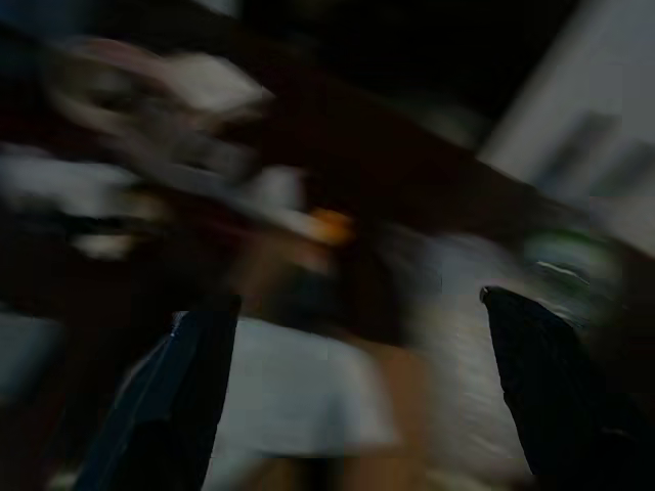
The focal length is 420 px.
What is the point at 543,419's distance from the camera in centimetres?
7.8

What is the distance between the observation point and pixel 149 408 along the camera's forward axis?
0.065 m

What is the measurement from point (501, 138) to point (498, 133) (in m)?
0.013

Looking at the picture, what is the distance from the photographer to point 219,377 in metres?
0.090

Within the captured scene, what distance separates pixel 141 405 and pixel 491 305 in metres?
0.081

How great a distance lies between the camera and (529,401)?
0.084 m

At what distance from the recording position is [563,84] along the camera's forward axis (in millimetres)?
842

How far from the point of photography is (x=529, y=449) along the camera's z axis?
8.4 cm

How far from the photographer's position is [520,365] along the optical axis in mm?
90

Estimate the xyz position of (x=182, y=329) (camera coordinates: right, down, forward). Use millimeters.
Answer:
(-29, 18, 83)

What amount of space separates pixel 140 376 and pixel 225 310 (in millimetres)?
24

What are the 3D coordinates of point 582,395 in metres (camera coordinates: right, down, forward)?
(0.042, 0.026, 0.069)

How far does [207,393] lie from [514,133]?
0.930 meters

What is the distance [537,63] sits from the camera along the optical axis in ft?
2.871

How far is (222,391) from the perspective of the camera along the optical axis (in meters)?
0.095

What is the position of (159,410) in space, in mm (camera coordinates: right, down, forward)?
(-27, 26, 64)

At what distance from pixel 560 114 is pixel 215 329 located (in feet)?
3.095
